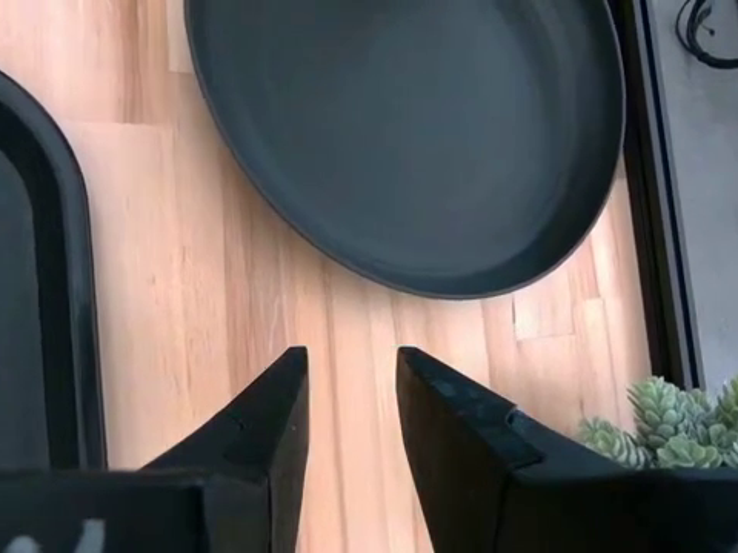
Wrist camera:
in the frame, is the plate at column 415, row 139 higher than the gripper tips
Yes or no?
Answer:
Yes.
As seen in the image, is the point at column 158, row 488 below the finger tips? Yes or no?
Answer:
Yes.
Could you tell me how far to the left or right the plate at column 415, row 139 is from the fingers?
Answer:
Looks like 4.6 centimeters right.
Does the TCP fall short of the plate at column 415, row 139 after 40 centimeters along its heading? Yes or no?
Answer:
no
